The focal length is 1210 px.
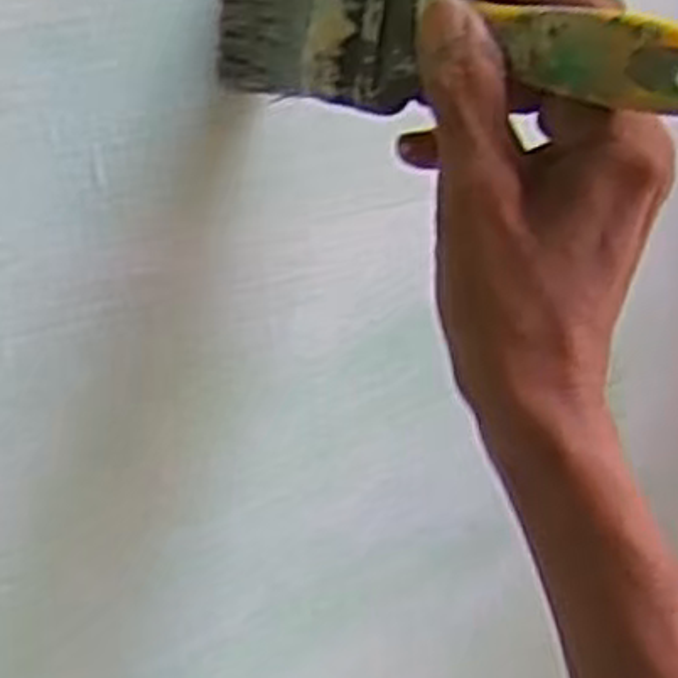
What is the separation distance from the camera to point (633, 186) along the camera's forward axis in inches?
13.32

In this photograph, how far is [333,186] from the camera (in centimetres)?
48.2

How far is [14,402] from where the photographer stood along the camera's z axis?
408 millimetres

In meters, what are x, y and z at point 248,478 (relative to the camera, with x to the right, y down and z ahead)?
(-0.038, 0.058, 0.504)

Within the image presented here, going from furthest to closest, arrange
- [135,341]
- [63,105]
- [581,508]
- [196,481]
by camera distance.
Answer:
[196,481]
[135,341]
[63,105]
[581,508]

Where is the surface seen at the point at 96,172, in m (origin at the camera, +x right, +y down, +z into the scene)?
(-0.080, -0.055, 0.408)

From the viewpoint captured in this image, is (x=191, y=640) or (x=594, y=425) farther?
(x=191, y=640)

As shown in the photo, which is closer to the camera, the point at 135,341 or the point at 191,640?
the point at 135,341

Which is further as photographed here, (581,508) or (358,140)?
(358,140)

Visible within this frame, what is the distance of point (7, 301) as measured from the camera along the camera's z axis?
0.396m

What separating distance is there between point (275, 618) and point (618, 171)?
287 mm

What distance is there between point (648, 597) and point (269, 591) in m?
0.244

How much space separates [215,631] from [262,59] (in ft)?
0.788

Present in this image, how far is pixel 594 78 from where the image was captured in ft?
1.096

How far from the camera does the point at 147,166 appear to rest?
421 mm

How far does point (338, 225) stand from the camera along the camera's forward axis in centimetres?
48.9

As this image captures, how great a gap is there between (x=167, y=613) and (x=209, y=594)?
0.073 ft

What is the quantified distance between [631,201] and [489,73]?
0.176 ft

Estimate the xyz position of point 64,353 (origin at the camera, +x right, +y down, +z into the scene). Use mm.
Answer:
(-94, 5, 416)

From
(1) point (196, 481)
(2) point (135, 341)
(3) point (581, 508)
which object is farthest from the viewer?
(1) point (196, 481)

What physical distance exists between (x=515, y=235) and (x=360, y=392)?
20.0 centimetres

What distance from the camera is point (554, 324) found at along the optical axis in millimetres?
339

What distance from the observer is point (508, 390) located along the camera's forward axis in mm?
344
